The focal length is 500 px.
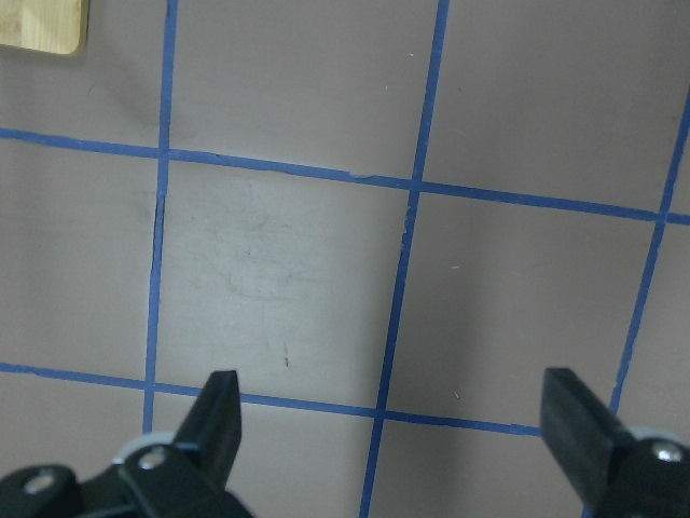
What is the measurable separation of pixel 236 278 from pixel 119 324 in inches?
5.06

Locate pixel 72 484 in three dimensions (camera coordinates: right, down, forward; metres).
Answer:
(-0.054, 0.043, 0.096)

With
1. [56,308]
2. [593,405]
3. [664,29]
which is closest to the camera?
[593,405]

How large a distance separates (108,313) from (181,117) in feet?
0.68

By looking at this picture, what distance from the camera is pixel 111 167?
47.5cm

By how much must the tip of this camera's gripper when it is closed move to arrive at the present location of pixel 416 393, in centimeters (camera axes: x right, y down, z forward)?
(5.3, 10.1, 35.9)

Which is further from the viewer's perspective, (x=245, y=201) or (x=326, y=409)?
(x=326, y=409)

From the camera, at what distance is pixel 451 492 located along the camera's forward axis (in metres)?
0.54

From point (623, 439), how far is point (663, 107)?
45.8 centimetres

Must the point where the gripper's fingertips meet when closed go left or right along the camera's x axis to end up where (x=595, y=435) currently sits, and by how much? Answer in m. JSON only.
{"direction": "right", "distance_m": 0.042}

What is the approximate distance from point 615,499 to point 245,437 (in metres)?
0.50

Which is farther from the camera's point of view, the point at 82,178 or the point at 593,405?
the point at 82,178

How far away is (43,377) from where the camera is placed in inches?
20.31

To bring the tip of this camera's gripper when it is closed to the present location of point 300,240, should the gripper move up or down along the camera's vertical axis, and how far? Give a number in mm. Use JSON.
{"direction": "up", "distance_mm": 55}

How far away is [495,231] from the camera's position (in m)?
0.48

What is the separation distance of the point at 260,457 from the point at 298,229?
0.25 meters

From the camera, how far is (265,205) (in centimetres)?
48.1

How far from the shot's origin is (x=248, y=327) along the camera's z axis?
0.51 m

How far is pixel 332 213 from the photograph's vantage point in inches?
18.99

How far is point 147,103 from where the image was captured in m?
0.46

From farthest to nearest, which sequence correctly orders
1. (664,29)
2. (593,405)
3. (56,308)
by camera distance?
(56,308) → (664,29) → (593,405)

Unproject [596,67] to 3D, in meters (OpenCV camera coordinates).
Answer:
(0.220, -0.172, 0.456)

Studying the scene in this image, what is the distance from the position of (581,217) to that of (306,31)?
1.013ft

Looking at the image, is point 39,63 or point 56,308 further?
point 56,308

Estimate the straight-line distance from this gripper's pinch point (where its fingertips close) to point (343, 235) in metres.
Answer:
0.33

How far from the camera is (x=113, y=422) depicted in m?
0.53

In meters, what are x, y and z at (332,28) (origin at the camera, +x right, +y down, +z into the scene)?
(-0.019, -0.204, 0.450)
